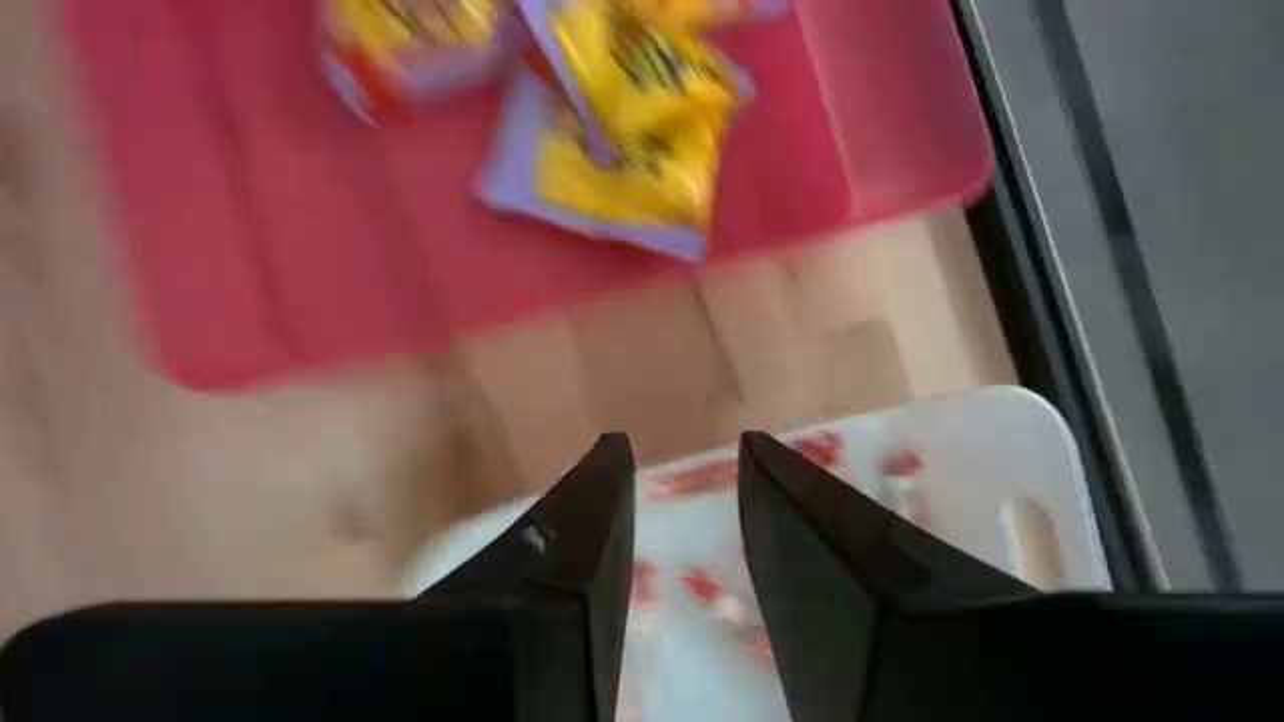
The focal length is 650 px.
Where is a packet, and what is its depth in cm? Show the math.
Pixel: (412, 51)
Endpoints: (324, 62), (510, 62)
Size in the image = 510 − 324 = 186 px
Physical size ≈ 6.3 cm
Depth = focal length × physical size / size in the image = 650 × 6.3 / 186 = 22.0 cm
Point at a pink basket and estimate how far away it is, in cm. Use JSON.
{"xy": [324, 257], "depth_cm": 22.7}
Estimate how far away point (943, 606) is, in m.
0.06
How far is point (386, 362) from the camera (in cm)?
22.9
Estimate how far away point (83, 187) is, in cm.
21.3
